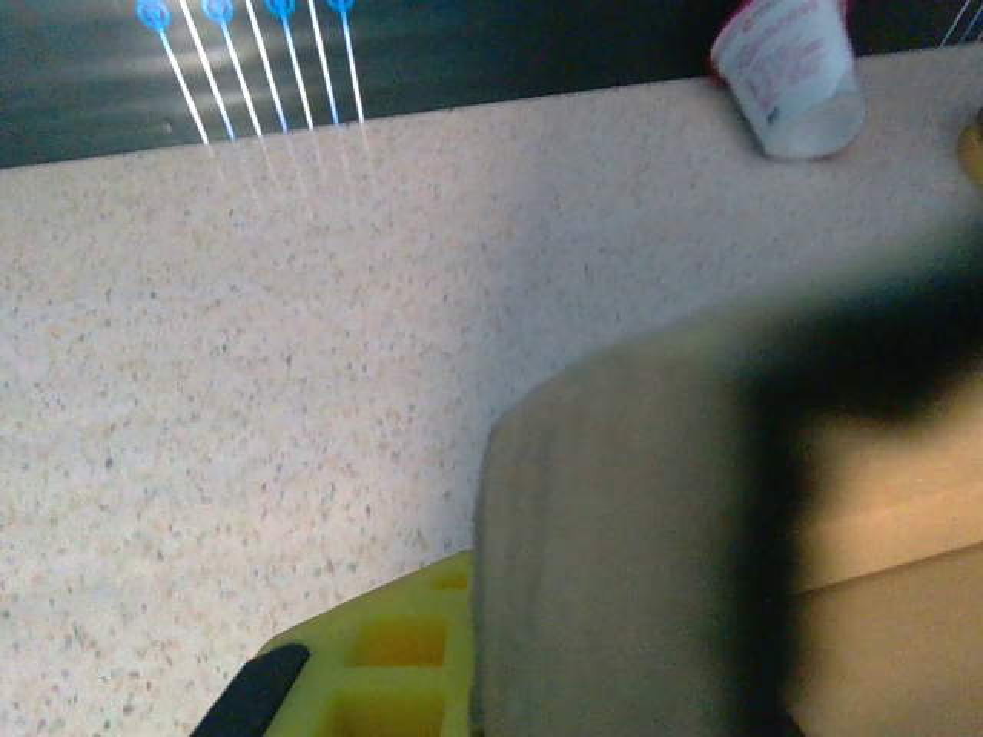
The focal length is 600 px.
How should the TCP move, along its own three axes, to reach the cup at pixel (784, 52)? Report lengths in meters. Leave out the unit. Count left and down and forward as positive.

[-0.184, -0.081, +0.377]

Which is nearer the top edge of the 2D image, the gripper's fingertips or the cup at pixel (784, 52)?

the cup at pixel (784, 52)

